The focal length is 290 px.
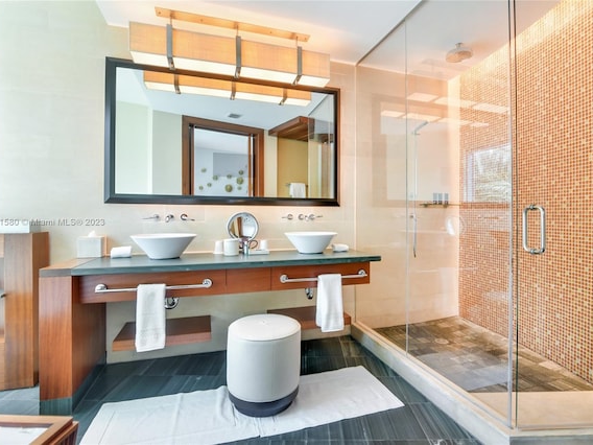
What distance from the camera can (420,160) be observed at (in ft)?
9.08

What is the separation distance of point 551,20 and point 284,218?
2613mm

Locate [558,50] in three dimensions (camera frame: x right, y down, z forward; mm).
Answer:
(2042, -1339, 2211)

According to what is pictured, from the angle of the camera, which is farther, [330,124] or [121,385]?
[330,124]

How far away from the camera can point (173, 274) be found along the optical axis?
6.05 feet

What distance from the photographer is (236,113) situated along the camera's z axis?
2473 millimetres

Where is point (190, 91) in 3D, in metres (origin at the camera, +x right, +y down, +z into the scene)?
(-0.84, -1.05, 2.36)

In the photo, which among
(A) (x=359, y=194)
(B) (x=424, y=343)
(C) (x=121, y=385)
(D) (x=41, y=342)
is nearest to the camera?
(D) (x=41, y=342)

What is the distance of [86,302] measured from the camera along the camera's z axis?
1766mm

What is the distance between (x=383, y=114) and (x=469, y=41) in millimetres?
865

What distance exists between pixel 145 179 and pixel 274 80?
130 centimetres

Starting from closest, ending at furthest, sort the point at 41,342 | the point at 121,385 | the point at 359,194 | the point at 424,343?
the point at 41,342 → the point at 121,385 → the point at 424,343 → the point at 359,194

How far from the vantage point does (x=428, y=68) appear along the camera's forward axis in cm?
270

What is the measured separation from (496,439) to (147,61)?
10.3ft

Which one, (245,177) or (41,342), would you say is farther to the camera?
(245,177)

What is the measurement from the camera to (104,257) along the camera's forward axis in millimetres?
2133

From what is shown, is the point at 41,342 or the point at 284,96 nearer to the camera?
the point at 41,342

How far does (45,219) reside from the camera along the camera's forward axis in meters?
2.12

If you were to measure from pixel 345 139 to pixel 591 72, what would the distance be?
1816 mm

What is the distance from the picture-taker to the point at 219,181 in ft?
7.96

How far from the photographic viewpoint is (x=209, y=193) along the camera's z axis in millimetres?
2406

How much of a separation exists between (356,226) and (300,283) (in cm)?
102

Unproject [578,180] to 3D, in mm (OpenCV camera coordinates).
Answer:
(2063, -309, 2064)
